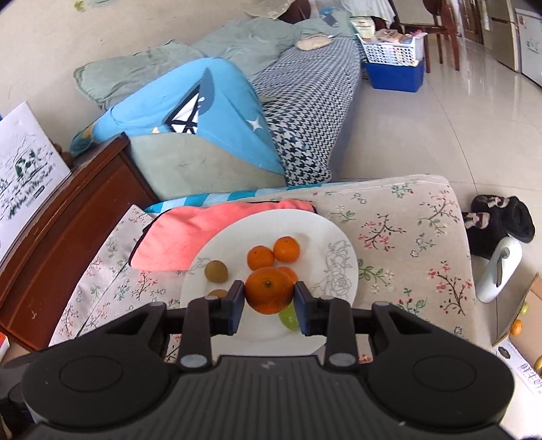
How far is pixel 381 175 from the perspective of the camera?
839 millimetres

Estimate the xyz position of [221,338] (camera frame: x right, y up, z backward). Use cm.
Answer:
(-4.8, -11.5, -24.1)

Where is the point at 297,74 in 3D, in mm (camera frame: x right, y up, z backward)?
(109, 549, -782)

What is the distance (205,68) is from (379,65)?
1.479 metres

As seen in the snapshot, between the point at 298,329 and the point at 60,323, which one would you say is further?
the point at 60,323

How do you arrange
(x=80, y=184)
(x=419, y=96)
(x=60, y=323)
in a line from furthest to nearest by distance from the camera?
(x=419, y=96), (x=80, y=184), (x=60, y=323)

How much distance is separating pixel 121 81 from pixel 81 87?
143mm

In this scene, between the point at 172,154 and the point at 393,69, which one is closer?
the point at 172,154

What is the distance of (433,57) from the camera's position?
5.441 feet

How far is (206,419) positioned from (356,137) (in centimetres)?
120.9

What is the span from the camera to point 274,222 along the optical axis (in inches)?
13.03

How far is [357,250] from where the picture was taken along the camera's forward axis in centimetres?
27.5

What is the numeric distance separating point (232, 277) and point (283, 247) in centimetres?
7.3

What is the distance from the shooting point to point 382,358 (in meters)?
0.054

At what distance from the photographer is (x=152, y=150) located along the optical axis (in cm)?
45.9

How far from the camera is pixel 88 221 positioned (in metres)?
0.404

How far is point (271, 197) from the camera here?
1.302 ft

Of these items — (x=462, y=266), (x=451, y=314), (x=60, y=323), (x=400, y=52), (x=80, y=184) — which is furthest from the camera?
(x=400, y=52)

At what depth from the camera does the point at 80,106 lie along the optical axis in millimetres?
615

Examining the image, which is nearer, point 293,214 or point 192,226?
point 293,214

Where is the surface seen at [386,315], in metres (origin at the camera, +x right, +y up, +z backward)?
(0.041, -0.030, -0.076)

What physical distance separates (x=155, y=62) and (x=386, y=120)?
110.2 centimetres

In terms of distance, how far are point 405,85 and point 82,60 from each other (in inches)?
68.01
